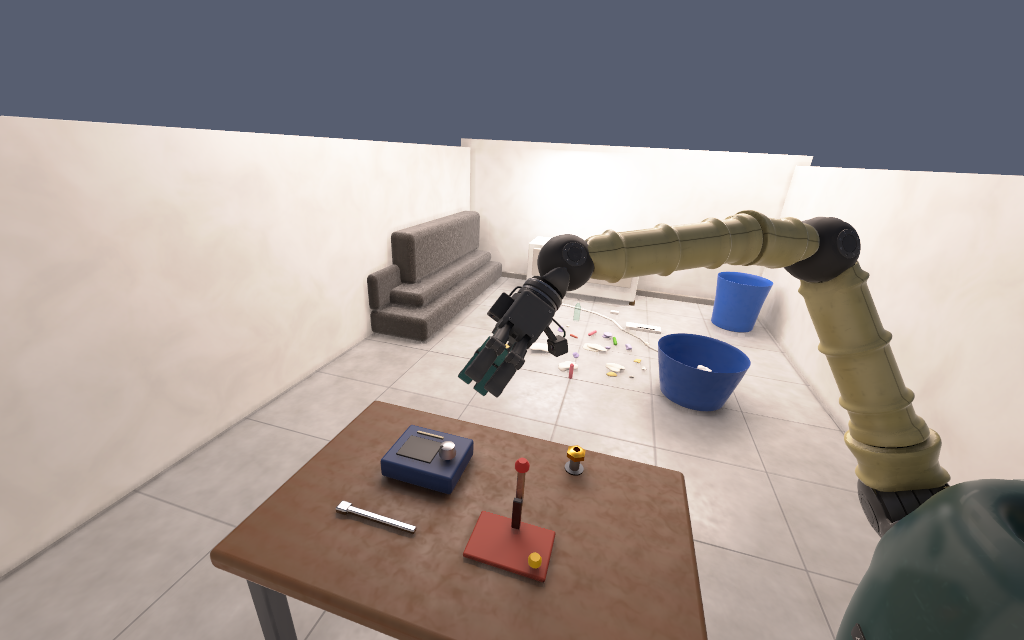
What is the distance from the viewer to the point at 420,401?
267.6 cm

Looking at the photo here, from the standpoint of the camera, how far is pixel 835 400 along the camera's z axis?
2.775 metres

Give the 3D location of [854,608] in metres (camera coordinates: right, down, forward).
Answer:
(0.582, 0.490, 0.675)

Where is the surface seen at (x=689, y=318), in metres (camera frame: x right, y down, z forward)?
(1.946, -0.016, 4.357)

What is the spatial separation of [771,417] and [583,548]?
8.057 ft

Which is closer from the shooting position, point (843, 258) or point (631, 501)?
point (843, 258)

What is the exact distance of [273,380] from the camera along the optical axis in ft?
8.517

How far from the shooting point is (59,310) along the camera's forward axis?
5.051ft

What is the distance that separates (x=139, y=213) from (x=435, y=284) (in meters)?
2.299

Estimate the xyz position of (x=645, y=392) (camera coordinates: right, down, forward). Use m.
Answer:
(0.984, 0.534, 2.927)

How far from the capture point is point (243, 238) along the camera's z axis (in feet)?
7.328

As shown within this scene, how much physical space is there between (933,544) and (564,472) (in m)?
0.701

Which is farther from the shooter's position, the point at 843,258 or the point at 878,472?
the point at 878,472

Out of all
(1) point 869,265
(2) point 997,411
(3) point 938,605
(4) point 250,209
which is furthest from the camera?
(1) point 869,265

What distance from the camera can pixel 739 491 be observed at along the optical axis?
6.853ft

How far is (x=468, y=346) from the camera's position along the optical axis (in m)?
3.458

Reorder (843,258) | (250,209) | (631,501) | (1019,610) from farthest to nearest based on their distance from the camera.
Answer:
(250,209)
(631,501)
(843,258)
(1019,610)

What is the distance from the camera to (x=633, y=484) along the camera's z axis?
3.479 ft

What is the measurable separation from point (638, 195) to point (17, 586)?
5221mm

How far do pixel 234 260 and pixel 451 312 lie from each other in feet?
6.400

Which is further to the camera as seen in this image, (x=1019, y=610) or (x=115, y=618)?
(x=115, y=618)

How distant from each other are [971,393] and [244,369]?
369.3 cm

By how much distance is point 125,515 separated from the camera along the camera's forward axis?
176.8 cm
